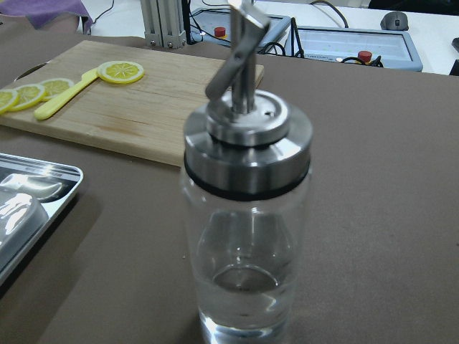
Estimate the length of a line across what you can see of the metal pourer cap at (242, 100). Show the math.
Actual size: about 4.3 cm
Opposite edges: (206, 88), (311, 125)
Size in pixels = sqrt((311 - 206)^2 + (125 - 88)^2) = 111 px
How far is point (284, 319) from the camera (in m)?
0.20
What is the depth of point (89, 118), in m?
0.40
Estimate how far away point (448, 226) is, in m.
0.30
